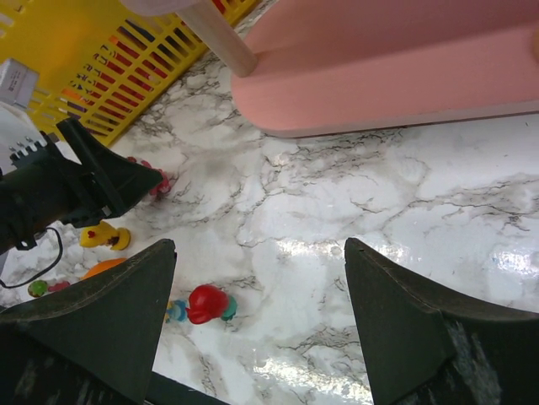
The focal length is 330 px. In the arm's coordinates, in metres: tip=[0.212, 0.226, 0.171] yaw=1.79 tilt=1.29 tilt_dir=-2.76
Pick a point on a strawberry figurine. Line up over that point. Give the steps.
Strawberry figurine: at (210, 304)
Spot straight below the gripper: (360, 286)
Error right in the picture: about -0.122 m
Error up in the picture: about -0.011 m
Picture right, in the arm's axes = (cos(yaw), sin(yaw)) = (cos(1.79), sin(1.79)) = (-0.217, 0.976)
Picture up, in the arm's axes = (-sin(yaw), cos(yaw)) = (-0.976, -0.217)
Move = error right * picture right + error up * picture up = -0.122 * (-0.217, 0.976) + (-0.011) * (-0.976, -0.217) = (0.037, -0.117) m
Goal = tip + move = (0.212, 0.226) + (0.037, -0.117) = (0.249, 0.109) m
Length of the move = sqrt(0.037^2 + (-0.117)^2) = 0.123 m
Lined up before moving (within 0.02 m)? 0.123 >= 0.02, so no
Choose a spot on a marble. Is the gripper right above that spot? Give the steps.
Marble: at (442, 197)
Spot straight below the gripper: (360, 286)
Error right in the picture: about 0.074 m
Error up in the picture: about 0.062 m
Picture right, in the arm's axes = (cos(yaw), sin(yaw)) = (cos(1.79), sin(1.79)) = (-0.217, 0.976)
Picture up, in the arm's axes = (-sin(yaw), cos(yaw)) = (-0.976, -0.217)
Move = error right * picture right + error up * picture up = 0.074 * (-0.217, 0.976) + 0.062 * (-0.976, -0.217) = (-0.077, 0.059) m
Goal = tip + move = (0.212, 0.226) + (-0.077, 0.059) = (0.135, 0.285) m
Length of the move = sqrt((-0.077)^2 + 0.059^2) = 0.097 m
Lined up (within 0.02 m)? 0.097 >= 0.02, so no
